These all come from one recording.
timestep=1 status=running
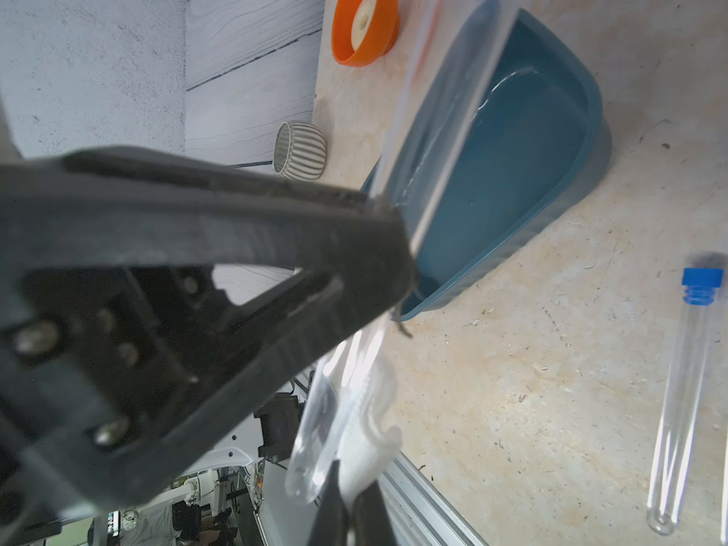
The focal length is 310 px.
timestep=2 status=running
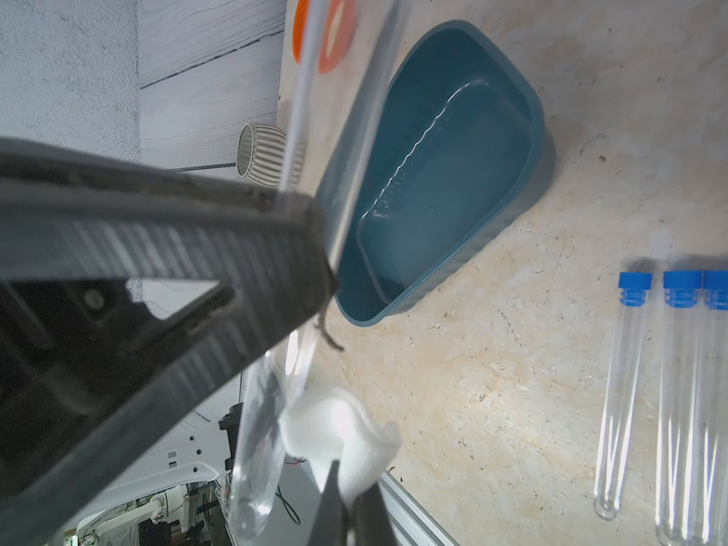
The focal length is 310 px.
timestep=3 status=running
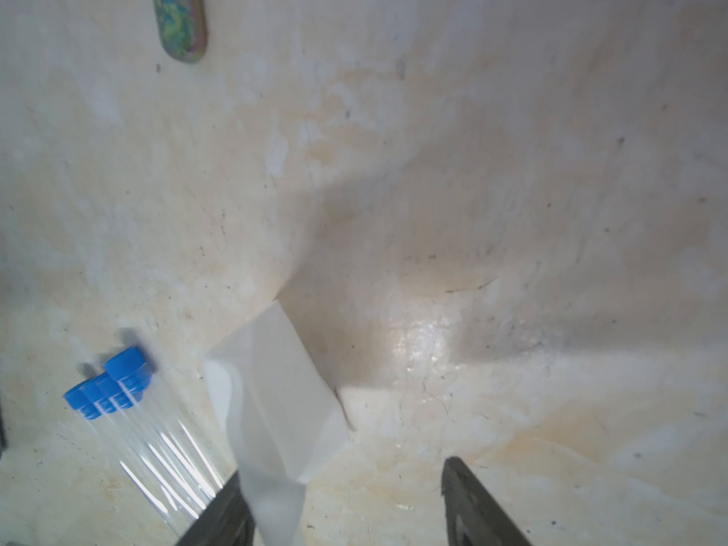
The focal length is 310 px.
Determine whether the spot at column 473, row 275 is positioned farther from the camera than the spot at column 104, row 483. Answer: no
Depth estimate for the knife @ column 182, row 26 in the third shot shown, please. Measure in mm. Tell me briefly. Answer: Maybe 95 millimetres.
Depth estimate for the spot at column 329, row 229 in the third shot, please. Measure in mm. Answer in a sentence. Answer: The camera is 110 millimetres from the spot at column 329, row 229 in the third shot.
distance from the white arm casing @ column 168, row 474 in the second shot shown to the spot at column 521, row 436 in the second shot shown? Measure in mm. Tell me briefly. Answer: approx 373 millimetres
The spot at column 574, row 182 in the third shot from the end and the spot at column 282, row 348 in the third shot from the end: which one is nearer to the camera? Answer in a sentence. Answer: The spot at column 282, row 348 in the third shot from the end is in front.
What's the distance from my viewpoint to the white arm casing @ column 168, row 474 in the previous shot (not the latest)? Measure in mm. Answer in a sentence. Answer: The depth is 330 millimetres.
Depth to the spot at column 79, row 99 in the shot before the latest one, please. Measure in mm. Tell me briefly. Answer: Roughly 458 millimetres from the viewpoint.
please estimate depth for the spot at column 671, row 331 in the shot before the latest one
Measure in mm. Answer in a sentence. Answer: It's 194 millimetres away.
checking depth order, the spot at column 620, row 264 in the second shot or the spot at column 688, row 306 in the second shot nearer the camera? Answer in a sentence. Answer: The spot at column 688, row 306 in the second shot is closer.
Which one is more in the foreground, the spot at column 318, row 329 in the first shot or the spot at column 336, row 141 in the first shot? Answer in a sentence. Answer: The nearer one is the spot at column 318, row 329 in the first shot.
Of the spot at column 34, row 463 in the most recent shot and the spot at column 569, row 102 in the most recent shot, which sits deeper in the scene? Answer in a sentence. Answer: My answer is the spot at column 34, row 463 in the most recent shot.
